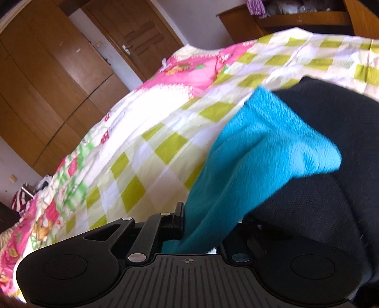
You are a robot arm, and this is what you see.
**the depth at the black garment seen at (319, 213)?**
7.5 cm.

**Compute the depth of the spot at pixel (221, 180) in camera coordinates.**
10.9 cm.

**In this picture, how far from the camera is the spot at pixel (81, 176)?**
47.8 cm.

